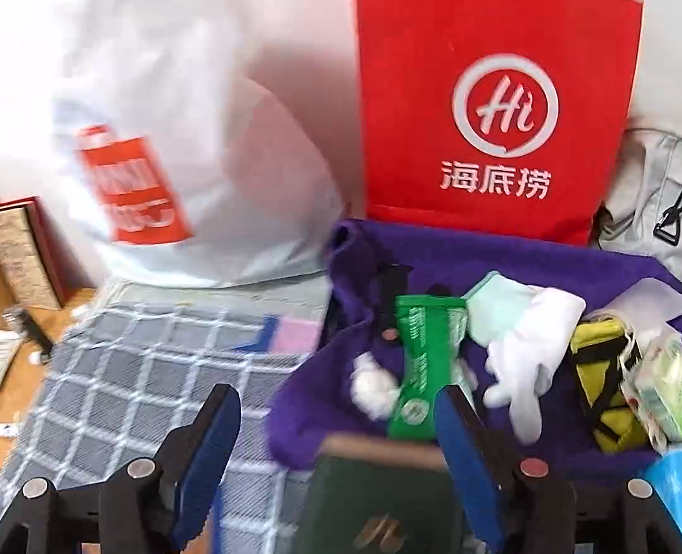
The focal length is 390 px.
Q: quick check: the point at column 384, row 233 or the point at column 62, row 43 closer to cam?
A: The point at column 62, row 43.
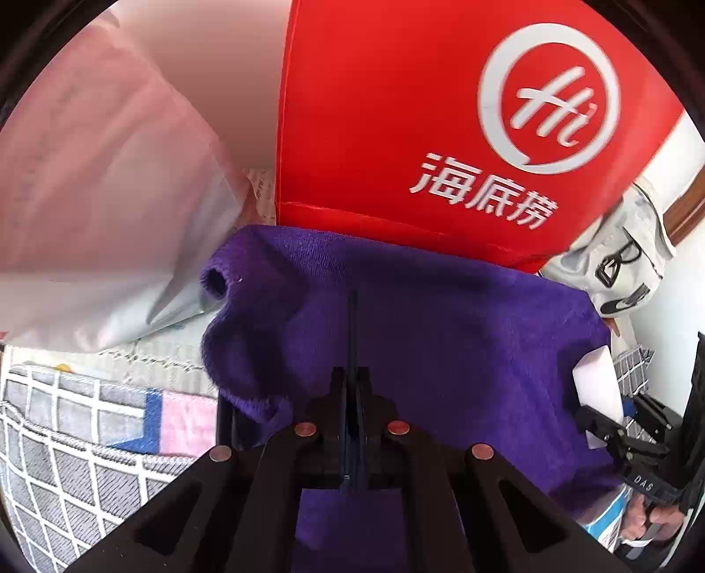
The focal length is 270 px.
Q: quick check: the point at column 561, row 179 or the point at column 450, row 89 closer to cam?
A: The point at column 450, row 89.
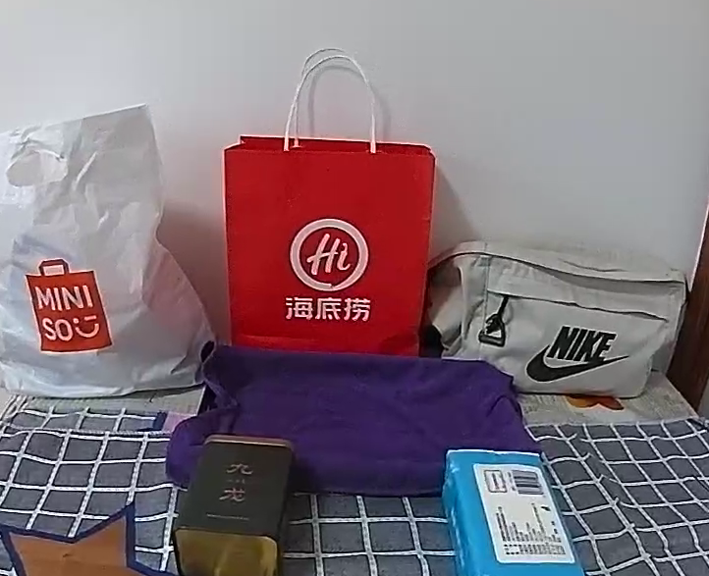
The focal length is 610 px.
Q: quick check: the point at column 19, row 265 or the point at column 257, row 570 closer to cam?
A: The point at column 257, row 570.
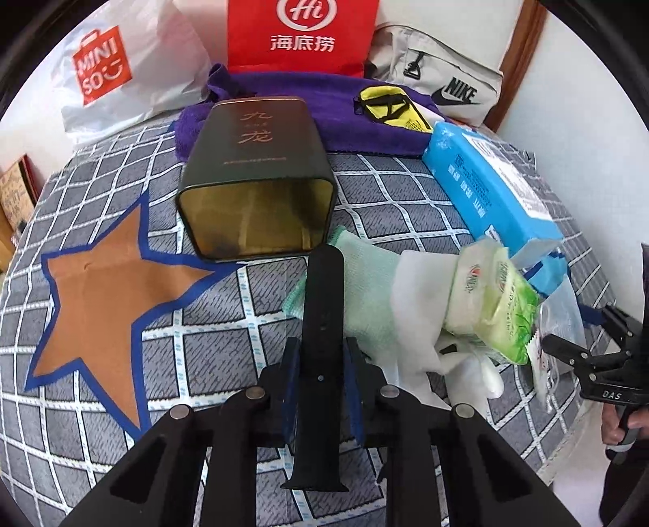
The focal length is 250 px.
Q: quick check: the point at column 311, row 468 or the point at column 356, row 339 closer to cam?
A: The point at column 311, row 468.
